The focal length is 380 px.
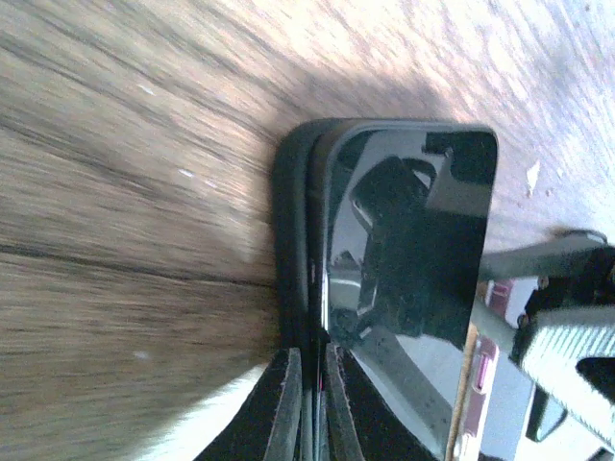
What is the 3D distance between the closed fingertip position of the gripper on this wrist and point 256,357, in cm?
1.6

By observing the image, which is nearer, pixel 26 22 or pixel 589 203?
pixel 26 22

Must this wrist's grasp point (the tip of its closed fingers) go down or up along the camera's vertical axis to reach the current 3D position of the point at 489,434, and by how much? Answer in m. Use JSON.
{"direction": "down", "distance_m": 0.076}

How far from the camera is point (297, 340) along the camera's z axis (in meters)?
0.094

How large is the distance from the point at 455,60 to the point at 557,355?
0.332 ft

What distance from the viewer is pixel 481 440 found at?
0.198 m

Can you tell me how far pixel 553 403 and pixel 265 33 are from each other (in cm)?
30.5

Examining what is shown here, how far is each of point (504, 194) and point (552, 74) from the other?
0.071 meters

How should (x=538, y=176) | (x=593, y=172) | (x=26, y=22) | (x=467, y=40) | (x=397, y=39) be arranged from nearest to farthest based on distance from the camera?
(x=26, y=22) < (x=397, y=39) < (x=467, y=40) < (x=538, y=176) < (x=593, y=172)

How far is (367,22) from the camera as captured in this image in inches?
4.05

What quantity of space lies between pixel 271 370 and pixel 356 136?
5.6 centimetres

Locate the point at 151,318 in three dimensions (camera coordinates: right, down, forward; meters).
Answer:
(-0.034, 0.018, 0.078)

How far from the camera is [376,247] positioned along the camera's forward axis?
0.103 metres

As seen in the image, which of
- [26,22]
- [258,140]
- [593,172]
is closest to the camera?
[26,22]

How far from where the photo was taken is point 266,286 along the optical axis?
0.097 m

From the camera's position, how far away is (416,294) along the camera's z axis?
119mm

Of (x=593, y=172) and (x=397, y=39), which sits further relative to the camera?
(x=593, y=172)

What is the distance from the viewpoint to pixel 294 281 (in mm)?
91

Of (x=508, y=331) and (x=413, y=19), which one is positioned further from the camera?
(x=508, y=331)

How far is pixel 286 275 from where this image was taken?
0.092 m

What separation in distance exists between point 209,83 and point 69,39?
0.025 m

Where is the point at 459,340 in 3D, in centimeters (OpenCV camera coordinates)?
(5.7, 4.1, 14.4)

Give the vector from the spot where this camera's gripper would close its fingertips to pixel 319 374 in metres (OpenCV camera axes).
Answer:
(0.001, 0.001, 0.000)

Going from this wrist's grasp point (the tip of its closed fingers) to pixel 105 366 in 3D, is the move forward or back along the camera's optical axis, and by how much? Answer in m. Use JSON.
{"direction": "back", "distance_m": 0.021}

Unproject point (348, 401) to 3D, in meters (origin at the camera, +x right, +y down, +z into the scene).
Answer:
(0.006, 0.029, 0.064)

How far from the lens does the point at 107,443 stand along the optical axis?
7.7 centimetres

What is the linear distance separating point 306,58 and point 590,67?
0.225 metres
